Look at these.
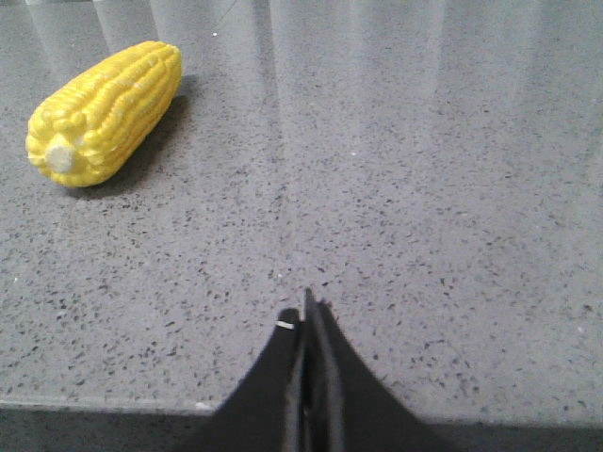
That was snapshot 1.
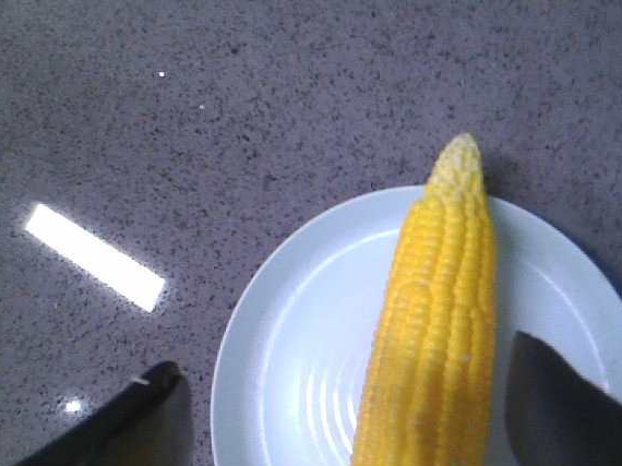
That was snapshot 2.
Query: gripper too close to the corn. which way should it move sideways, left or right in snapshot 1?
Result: right
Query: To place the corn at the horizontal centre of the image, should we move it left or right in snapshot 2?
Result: left
